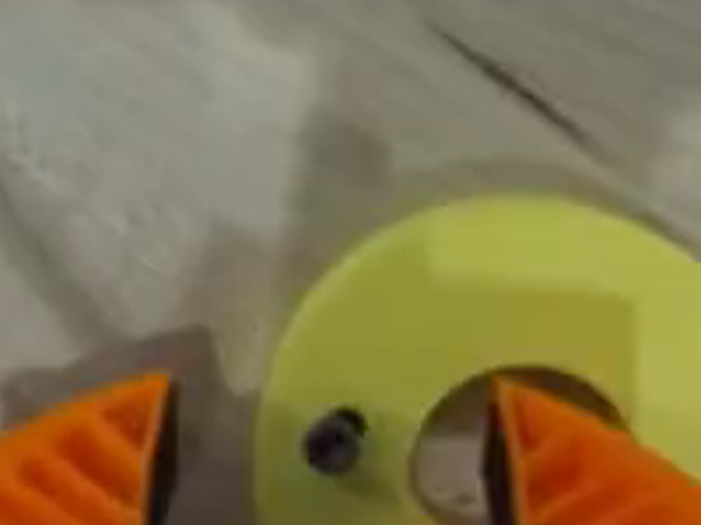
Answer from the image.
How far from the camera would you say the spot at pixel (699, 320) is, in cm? About 21 centimeters.
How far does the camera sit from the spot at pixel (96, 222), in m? Somewhere near 0.22 meters.
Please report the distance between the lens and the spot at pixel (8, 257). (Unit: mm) Looks like 217 millimeters.
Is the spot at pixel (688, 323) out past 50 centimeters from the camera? No
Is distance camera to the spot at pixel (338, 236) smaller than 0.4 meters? Yes
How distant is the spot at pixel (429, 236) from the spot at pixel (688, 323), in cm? Best guess: 4 centimeters.
